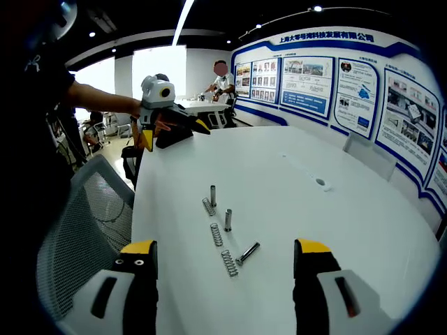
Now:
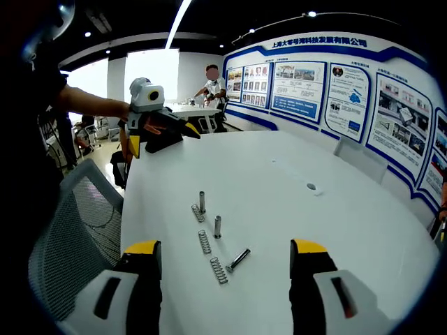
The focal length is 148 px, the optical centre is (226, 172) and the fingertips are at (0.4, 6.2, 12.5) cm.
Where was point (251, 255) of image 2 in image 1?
[260, 249]
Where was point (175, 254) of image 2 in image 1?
[185, 248]
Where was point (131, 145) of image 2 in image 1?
[144, 139]
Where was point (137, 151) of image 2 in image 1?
[151, 145]
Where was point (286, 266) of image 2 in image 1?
[290, 265]
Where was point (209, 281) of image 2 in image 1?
[219, 274]
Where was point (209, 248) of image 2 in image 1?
[221, 241]
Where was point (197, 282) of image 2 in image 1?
[207, 274]
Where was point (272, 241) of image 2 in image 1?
[279, 236]
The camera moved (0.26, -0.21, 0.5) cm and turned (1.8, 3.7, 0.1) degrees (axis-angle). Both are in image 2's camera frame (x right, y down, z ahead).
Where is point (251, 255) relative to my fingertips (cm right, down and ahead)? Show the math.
Same point in image 1: (260, 249)
Lens distortion: too large to triangulate
Estimated depth: about 25.1 cm
Right of the camera: about 4.8 cm
Down from the camera: about 16.0 cm
Offset = (right, down, depth) - fingertips = (4.8, 16.0, 25.1) - (0.4, 6.2, 12.5) = (4.4, 9.8, 12.6) cm
Would closing now pinch that exact spot? no
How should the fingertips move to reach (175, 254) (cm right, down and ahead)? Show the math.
Same point in image 1: (185, 248)
Lens distortion: too large to triangulate
Estimated depth: about 23.9 cm
Right of the camera: about -9.6 cm
Down from the camera: about 15.5 cm
Offset = (right, down, depth) - fingertips = (-9.6, 15.5, 23.9) - (0.4, 6.2, 12.5) = (-10.0, 9.3, 11.4) cm
Would closing now pinch that exact spot? no
